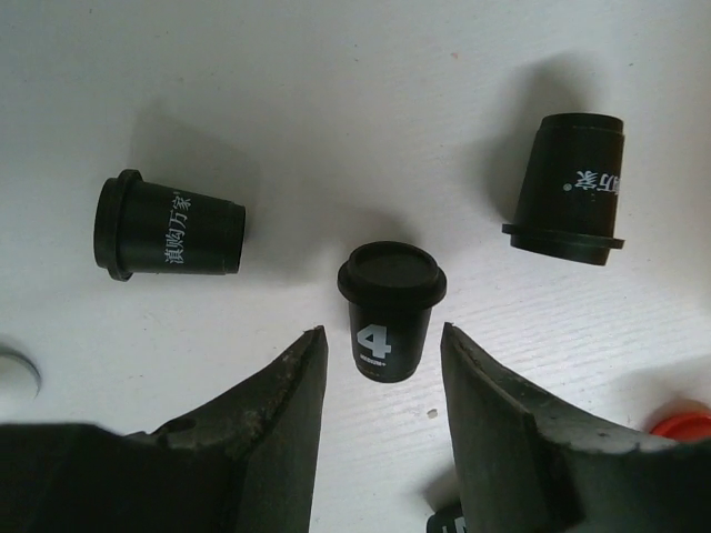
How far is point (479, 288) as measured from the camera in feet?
0.538

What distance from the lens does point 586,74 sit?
13.9 centimetres

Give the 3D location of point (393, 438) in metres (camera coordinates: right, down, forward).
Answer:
(0.016, 0.074, 0.188)

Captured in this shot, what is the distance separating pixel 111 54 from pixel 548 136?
5.57 inches

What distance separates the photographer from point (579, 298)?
6.46 inches

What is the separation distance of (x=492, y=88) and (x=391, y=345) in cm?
9.0

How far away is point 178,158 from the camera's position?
0.151 metres

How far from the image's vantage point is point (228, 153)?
0.150m

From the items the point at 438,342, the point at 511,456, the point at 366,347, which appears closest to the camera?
the point at 511,456

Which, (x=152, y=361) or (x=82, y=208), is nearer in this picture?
(x=82, y=208)

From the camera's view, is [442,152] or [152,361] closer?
[442,152]

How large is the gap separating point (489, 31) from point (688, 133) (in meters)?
0.076

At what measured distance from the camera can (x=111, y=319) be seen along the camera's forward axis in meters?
0.172

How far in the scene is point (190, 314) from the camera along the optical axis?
0.170 metres

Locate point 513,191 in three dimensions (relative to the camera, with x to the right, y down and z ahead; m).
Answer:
(0.055, -0.027, 0.152)

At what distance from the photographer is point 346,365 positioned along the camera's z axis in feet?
0.578

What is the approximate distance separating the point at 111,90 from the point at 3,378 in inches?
4.76

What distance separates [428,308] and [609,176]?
65 mm

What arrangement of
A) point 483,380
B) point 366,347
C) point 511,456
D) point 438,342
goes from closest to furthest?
point 511,456 → point 483,380 → point 366,347 → point 438,342

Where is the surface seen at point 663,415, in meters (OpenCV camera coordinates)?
(0.129, 0.062, 0.181)

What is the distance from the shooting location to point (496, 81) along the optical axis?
0.140 meters

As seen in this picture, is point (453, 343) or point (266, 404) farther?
point (453, 343)

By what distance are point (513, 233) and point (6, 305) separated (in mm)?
193
